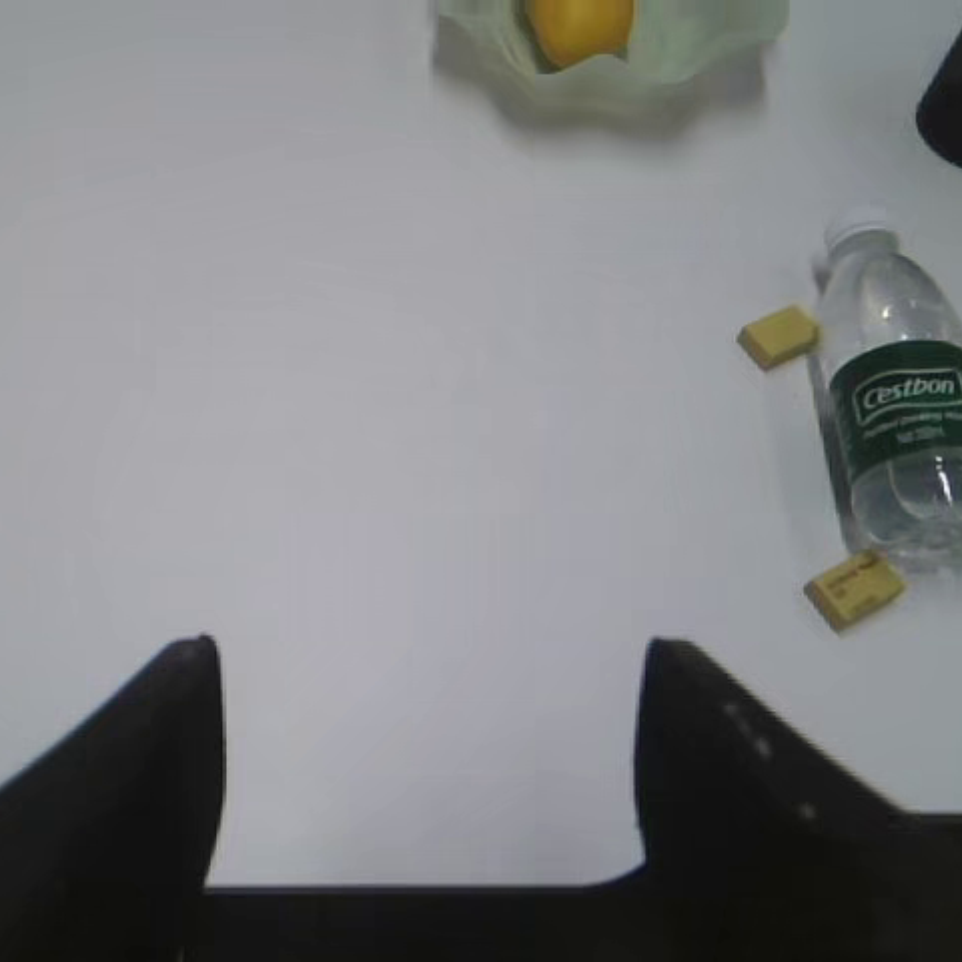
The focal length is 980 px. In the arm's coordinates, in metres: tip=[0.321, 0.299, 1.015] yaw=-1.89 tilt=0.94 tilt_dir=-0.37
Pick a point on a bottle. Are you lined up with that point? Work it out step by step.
Bottle: pixel (910, 417)
Going straight down, the gripper lands at: (360, 945)
Error right in the picture: about 0.209 m
Error up in the picture: about 0.187 m
Picture right, in the arm's axes = (cos(yaw), sin(yaw)) = (cos(-1.89), sin(-1.89)) = (-0.314, -0.949)
Picture up, in the arm's axes = (-sin(yaw), cos(yaw)) = (0.949, -0.314)
Move = error right * picture right + error up * picture up = 0.209 * (-0.314, -0.949) + 0.187 * (0.949, -0.314) = (0.112, -0.257) m
Goal = tip + move = (0.321, 0.299) + (0.112, -0.257) = (0.433, 0.042) m
Distance to move = sqrt(0.112^2 + (-0.257)^2) = 0.280 m
Lined up (within 0.02 m)? 0.280 >= 0.02, so no
